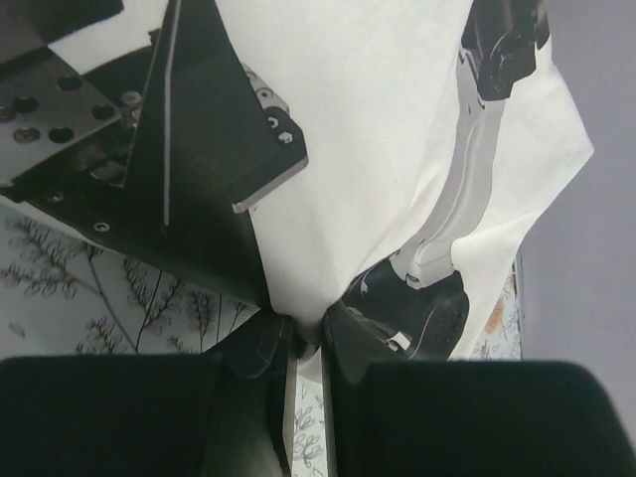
**Question:** What is the depth value of the surface at column 262, row 146? Roughly is fine.
**Answer:** Approx. 13 cm.

**Question:** How far away does the surface at column 402, row 309 sit from the point where this was shot? Roughly is fine.
**Answer:** Approx. 16 cm.

**Question:** Depth of the surface at column 19, row 315 from the viewer? Roughly is fine.
**Answer:** Approx. 10 cm.

**Question:** From the camera, how far is the surface at column 496, row 147? Roughly is fine.
**Answer:** Approx. 20 cm.

**Question:** What's the depth of the surface at column 210, row 90 in this frame? Roughly is fine.
**Answer:** Approx. 11 cm.

**Question:** What's the straight distance from the surface at column 262, row 146 over to the surface at column 402, row 309? Roughly is fine.
**Answer:** Approx. 9 cm.

